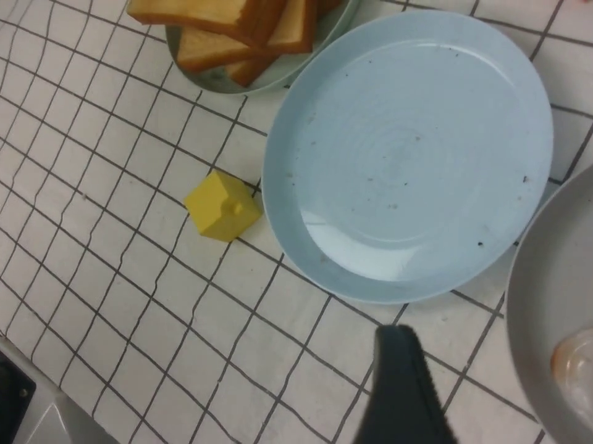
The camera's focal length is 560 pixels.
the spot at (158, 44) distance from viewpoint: 514 millimeters
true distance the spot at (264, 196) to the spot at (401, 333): 290 millimeters
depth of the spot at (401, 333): 104 millimeters
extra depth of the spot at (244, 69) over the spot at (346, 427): 83 millimeters
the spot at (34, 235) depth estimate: 548 millimeters
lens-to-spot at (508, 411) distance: 301 millimeters
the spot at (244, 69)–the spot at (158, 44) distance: 132 millimeters
